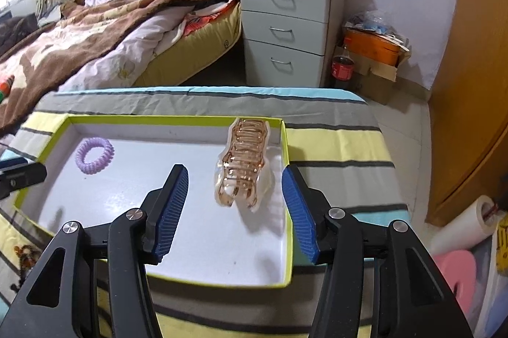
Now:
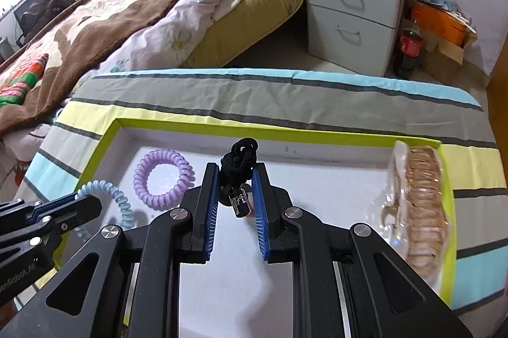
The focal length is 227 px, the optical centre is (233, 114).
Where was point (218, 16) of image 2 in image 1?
[159, 51]
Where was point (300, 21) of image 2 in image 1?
[239, 56]
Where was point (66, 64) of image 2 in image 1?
[30, 86]
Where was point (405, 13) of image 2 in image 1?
[339, 41]
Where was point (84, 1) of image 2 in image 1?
[48, 29]
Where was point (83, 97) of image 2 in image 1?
[44, 108]
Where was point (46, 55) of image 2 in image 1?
[12, 76]
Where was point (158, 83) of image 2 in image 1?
[99, 98]
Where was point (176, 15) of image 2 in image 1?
[123, 49]
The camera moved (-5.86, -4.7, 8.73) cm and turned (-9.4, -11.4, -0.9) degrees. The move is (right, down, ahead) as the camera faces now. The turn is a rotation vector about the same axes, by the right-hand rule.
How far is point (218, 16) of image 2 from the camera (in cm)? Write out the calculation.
Same point in image 1: (159, 51)
Lens distortion: too large to triangulate
Depth by eye ≈ 63.4 cm
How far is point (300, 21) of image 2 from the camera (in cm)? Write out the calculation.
Same point in image 1: (239, 56)
Lens distortion: too large to triangulate
Depth by eye ≈ 98.1 cm
